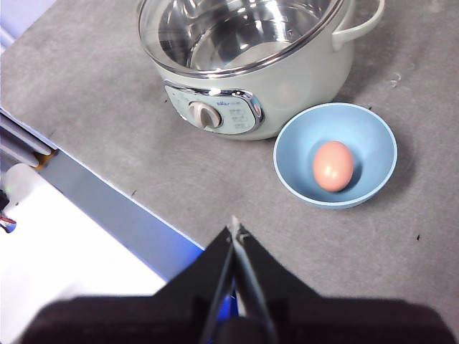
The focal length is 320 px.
Operator: Is the width of the brown egg too great for fingers that open to 8 centimeters?
Robot: no
Operator: Camera directions only: what left/right, up/down and forward/back move takes the brown egg at pixel [333, 165] to the small blue bowl-shaped plate at pixel [367, 137]?
Robot: right by 4.1 centimeters, up by 3.1 centimeters and forward by 1.3 centimeters
